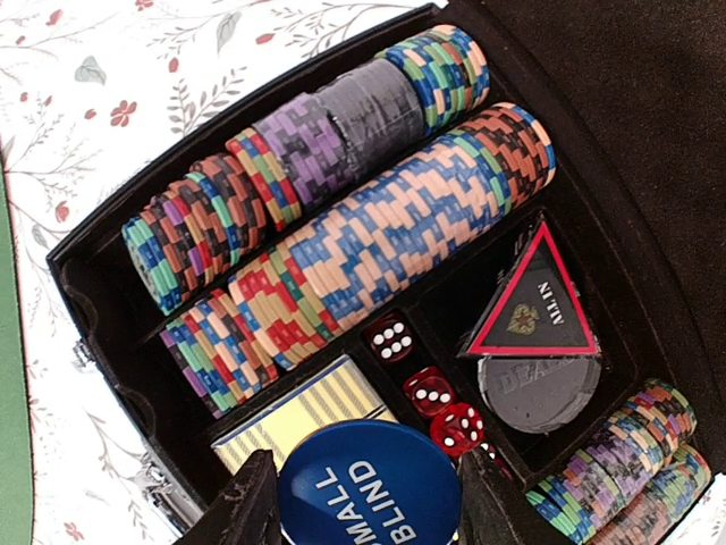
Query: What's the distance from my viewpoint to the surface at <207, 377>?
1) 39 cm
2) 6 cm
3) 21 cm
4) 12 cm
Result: 4
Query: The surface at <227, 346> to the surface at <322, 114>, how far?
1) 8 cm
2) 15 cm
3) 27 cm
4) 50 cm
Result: 1
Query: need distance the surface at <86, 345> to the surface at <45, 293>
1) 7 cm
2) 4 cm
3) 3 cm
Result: 1
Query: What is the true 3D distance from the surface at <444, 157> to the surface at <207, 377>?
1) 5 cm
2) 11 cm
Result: 2
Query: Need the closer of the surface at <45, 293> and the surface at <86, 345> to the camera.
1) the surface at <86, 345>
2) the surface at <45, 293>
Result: 1
